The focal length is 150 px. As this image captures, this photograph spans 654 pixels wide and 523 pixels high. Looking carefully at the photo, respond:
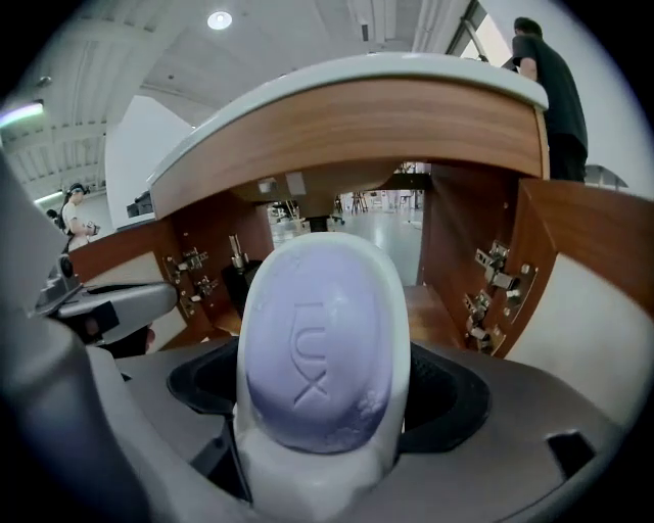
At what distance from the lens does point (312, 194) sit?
243 millimetres

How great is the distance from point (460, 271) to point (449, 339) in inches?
5.03

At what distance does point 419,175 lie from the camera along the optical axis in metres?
0.363

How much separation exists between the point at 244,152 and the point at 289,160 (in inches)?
2.07

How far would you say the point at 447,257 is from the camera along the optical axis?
0.292 m

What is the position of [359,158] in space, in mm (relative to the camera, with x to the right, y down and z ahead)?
(26, -80, 104)

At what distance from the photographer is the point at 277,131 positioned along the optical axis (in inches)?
4.23

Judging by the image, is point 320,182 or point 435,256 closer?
point 320,182

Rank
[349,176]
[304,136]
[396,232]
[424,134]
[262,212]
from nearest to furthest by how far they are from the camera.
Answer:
1. [424,134]
2. [304,136]
3. [349,176]
4. [262,212]
5. [396,232]

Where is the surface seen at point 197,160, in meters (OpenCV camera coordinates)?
(-0.157, -0.127, 0.138)

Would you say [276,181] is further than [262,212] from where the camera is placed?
No

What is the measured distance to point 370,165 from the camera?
7.31 inches

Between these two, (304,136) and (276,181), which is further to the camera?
(276,181)

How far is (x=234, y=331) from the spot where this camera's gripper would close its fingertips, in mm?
294

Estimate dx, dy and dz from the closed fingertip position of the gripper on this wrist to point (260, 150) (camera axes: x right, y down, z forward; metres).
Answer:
(-0.053, -0.157, 0.012)

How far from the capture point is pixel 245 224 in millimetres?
468

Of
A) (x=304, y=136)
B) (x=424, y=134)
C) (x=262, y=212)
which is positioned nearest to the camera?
(x=424, y=134)

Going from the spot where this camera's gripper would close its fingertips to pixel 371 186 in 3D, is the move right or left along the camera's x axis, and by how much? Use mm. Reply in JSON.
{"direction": "right", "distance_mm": 86}

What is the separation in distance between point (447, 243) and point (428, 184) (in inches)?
7.40

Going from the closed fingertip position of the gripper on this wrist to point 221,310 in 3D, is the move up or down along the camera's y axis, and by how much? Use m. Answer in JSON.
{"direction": "down", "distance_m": 0.075}

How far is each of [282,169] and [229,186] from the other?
2.72 inches

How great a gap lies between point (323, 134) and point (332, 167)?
0.092m

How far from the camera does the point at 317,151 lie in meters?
0.109

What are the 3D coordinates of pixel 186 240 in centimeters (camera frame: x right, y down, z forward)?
(-31.3, -5.1, 28.0)

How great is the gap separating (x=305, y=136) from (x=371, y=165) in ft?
0.384

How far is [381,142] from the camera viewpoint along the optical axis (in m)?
0.094

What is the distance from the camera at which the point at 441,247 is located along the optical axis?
31.6cm
